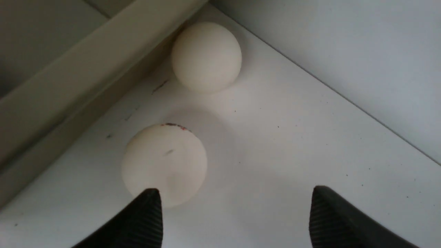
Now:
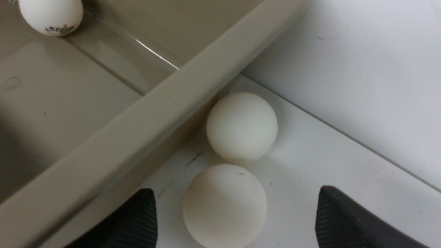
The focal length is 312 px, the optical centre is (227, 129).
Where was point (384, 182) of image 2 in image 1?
[330, 114]
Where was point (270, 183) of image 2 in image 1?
[232, 112]
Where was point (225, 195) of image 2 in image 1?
[190, 122]
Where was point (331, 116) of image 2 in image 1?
[291, 52]
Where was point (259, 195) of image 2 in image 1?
[221, 122]
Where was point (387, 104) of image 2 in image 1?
[342, 43]
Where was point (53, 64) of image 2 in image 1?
out of view
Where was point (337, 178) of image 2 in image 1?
[291, 110]
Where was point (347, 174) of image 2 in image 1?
[300, 107]
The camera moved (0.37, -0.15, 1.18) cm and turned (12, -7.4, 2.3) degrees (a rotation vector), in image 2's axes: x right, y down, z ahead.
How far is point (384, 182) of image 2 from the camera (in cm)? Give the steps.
Same point in image 1: (330, 114)
Lens distortion: small
With the camera's turn undone = (330, 114) rotated by (-12, 7.4, -2.3) degrees = (379, 176)
Parallax in y = 176 - 182 = -6 px, too small to triangulate
Depth ~ 18.2 cm
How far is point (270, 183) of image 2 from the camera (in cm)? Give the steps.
Same point in image 1: (232, 112)
Lens distortion: small
With the camera's turn undone = (232, 112) rotated by (-12, 7.4, -2.3) degrees = (274, 177)
Parallax in y = 177 - 183 = -6 px, too small to triangulate
Depth ~ 17.9 cm
